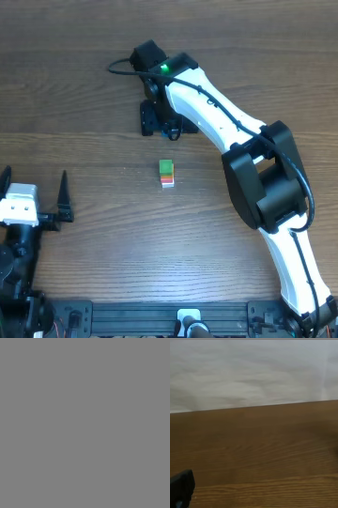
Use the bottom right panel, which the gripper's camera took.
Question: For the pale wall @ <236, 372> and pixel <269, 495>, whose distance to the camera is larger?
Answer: The pale wall @ <236, 372> is the farther one.

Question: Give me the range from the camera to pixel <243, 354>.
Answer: Estimated at 21.1 in.

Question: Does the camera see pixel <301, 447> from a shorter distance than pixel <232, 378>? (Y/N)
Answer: Y

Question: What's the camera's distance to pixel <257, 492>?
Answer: Roughly 11.0 in from the viewpoint.

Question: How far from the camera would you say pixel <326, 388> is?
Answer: Estimated at 23.8 in.

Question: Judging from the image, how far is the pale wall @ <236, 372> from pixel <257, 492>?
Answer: roughly 17.1 in

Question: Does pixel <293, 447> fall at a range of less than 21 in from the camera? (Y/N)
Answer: Y

